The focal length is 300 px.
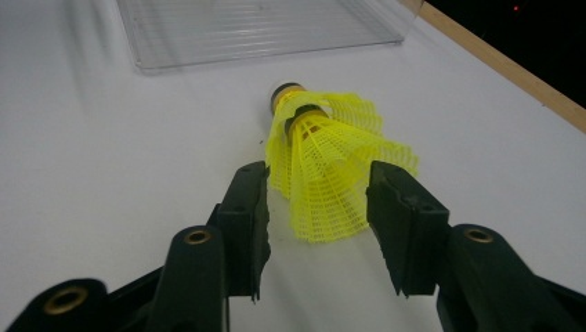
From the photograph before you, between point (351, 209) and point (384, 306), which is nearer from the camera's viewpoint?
point (384, 306)

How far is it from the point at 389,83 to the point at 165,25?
0.195m

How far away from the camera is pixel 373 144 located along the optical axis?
0.431ft

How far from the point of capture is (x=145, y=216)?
0.484 ft

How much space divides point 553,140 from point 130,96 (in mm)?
328

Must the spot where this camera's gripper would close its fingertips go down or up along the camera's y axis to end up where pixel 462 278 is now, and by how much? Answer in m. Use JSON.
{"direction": "down", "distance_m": 0.017}

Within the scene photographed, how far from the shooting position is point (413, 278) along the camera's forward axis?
0.076 metres

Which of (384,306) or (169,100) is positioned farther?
(169,100)

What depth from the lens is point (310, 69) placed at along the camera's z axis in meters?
0.248

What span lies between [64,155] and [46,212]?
3.5 centimetres

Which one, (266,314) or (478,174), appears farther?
(478,174)

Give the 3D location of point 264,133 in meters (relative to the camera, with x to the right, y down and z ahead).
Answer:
(-0.018, -0.021, 0.195)

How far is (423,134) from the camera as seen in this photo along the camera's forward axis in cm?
22.2

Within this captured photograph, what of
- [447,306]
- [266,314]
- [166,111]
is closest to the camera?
[447,306]

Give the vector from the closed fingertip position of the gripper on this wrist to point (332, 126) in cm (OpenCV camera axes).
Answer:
(1.0, -2.5, 2.6)

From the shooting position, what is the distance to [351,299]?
140mm

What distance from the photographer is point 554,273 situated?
16.9cm

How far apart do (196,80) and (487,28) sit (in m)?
1.704

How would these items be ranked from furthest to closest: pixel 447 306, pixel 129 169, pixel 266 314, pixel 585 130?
pixel 585 130, pixel 129 169, pixel 266 314, pixel 447 306

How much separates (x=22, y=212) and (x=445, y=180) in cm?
23.5

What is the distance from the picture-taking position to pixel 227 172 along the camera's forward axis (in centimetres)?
17.2

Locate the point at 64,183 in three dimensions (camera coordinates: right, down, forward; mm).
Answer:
(-116, 9, 151)

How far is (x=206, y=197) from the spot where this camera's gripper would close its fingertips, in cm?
7.3

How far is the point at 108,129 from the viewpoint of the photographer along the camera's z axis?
0.176 m

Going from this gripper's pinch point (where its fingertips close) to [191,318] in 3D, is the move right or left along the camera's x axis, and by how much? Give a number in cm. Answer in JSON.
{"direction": "left", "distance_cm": 2.5}

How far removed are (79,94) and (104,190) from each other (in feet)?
0.258

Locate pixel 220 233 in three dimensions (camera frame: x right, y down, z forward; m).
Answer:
(-0.016, 0.015, 0.069)
